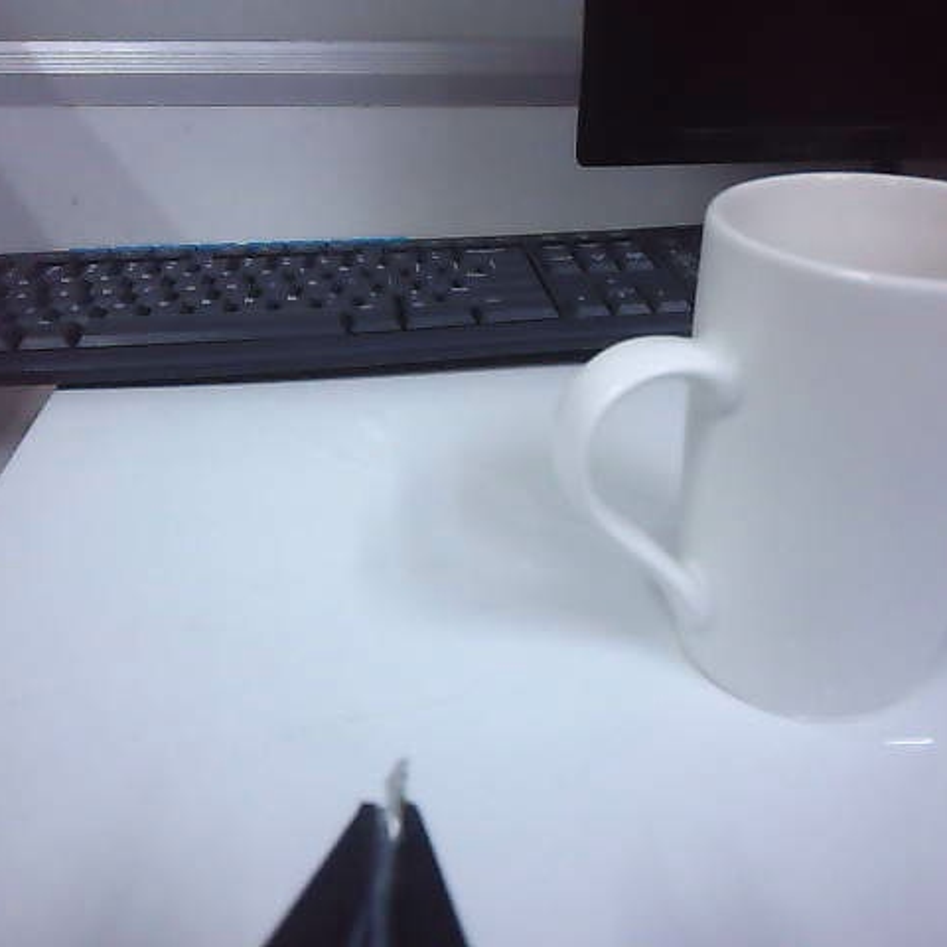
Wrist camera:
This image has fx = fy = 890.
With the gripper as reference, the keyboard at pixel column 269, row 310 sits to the left.
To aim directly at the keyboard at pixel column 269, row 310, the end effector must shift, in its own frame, down.
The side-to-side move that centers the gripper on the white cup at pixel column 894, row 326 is 8.8 cm to the right.
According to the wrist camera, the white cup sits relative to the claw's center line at 2.1 cm up.
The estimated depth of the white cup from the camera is 17.3 cm.
